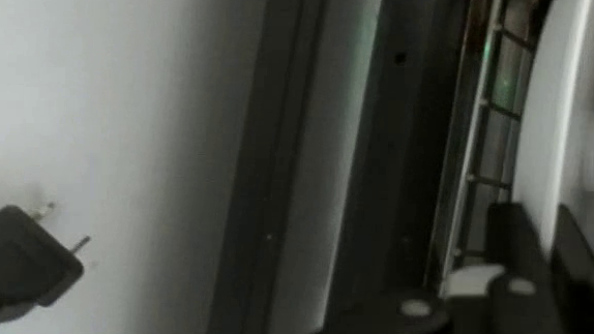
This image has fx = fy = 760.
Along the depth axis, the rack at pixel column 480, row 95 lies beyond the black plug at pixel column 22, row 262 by 0.039 m.
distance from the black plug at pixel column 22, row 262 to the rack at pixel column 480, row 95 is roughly 0.136 m
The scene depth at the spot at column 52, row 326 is 0.221 m.
